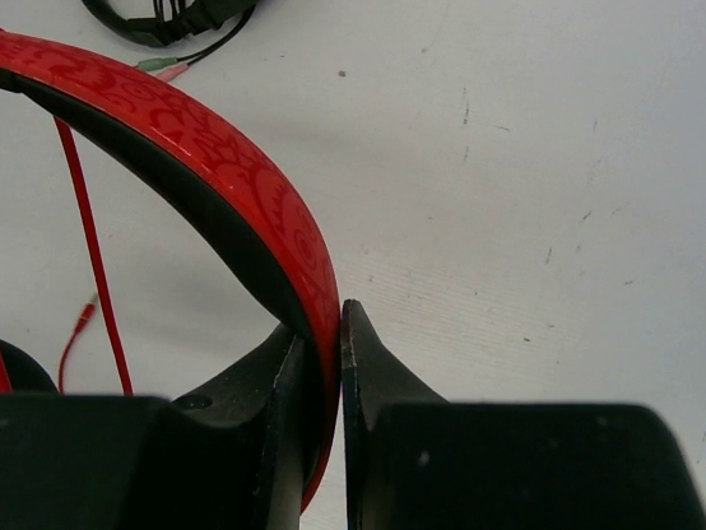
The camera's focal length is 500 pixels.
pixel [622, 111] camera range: 41.1 cm
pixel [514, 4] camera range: 43.3 cm
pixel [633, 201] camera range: 39.8 cm
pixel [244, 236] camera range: 10.1 cm
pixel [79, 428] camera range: 3.3 cm
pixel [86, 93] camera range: 9.2 cm
